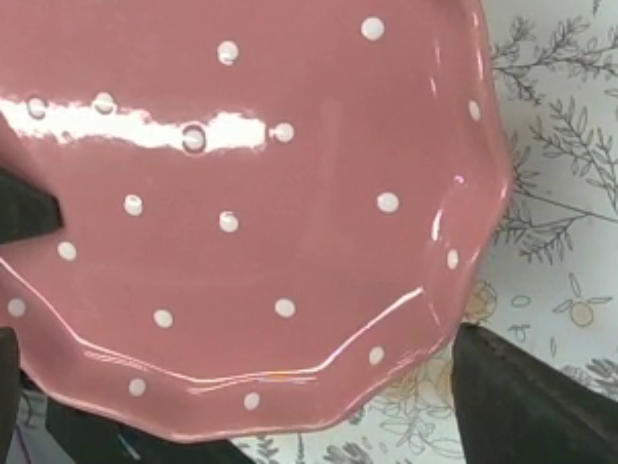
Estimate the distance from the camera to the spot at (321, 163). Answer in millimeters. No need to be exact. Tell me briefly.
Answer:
I'd say 246 millimeters.
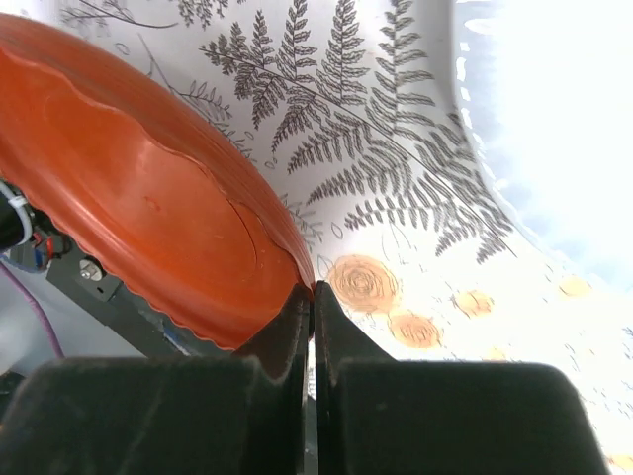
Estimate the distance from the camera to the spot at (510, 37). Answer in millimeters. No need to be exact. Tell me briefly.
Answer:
I'd say 100 millimeters.
